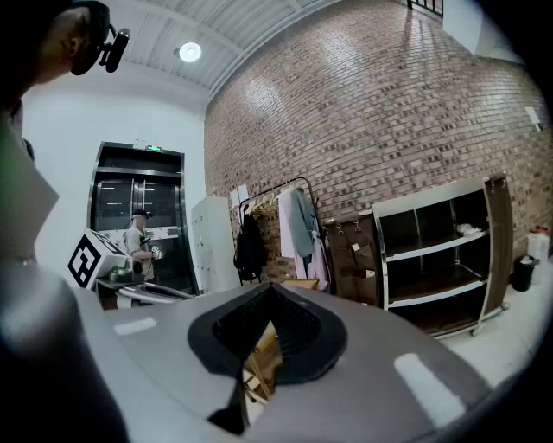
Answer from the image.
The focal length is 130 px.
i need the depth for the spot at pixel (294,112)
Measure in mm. Maybe 1417 millimeters.
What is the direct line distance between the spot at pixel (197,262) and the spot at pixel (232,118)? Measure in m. Just about 3.033 meters.
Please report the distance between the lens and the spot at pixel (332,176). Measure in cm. Roughly 122.5 centimeters from the viewpoint.
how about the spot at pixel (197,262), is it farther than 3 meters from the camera No.
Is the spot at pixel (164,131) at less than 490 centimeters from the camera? Yes.
